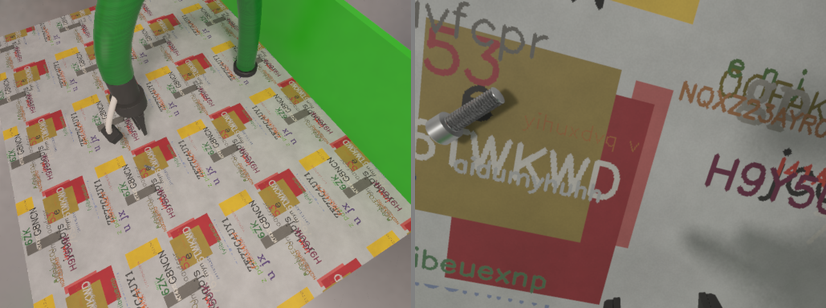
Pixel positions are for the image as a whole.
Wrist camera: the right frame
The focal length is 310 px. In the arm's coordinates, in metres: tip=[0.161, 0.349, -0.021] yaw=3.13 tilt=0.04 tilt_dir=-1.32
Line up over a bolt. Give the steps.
Bolt: at (463, 117)
Spot straight below the gripper: (644, 210)
Error right in the image ≈ -0.076 m
Error up in the image ≈ 0.052 m
Image right, in the arm's axes = (cos(yaw), sin(yaw)) = (cos(3.13), sin(3.13)) = (-1.000, 0.012)
Image up, in the arm's axes = (-sin(yaw), cos(yaw)) = (-0.012, -1.000)
Move = error right × image right + error up × image up = -0.076 × (-1.000, 0.012) + 0.052 × (-0.012, -1.000) = (0.075, -0.053) m
New position = tip + move = (0.161, 0.349) + (0.075, -0.053) = (0.236, 0.296) m
Distance to move = √(0.075² + (-0.053)²) = 0.092 m
Lined up before the move (within 0.02 m)? 0.092 ≥ 0.02, so no
